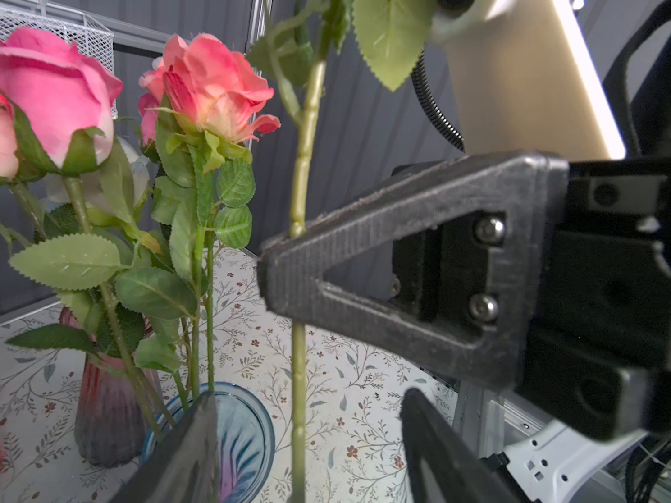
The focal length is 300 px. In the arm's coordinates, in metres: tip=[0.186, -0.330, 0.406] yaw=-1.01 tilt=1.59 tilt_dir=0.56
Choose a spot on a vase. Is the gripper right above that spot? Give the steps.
Vase: at (246, 434)
Spot straight below the gripper: (306, 408)
Gap right in the image ≈ -0.010 m
Gap up in the image ≈ 0.112 m, after correcting for the viewing angle (in raw pixels, the point is below the landing spot)
Image right, in the arm's axes = (cos(yaw), sin(yaw)) = (cos(-1.01), sin(-1.01)) = (0.532, -0.847)
Image up, in the arm's axes = (-sin(yaw), cos(yaw)) = (0.847, 0.532)
Move = gap right × image right + gap up × image up = -0.010 × (0.532, -0.847) + 0.112 × (0.847, 0.532) = (0.090, 0.068) m
Goal = tip + move = (0.186, -0.330) + (0.090, 0.068) = (0.276, -0.262) m
Distance to move = √(0.090² + 0.068²) = 0.113 m
Lined up (within 0.02 m)? 0.113 ≥ 0.02, so no
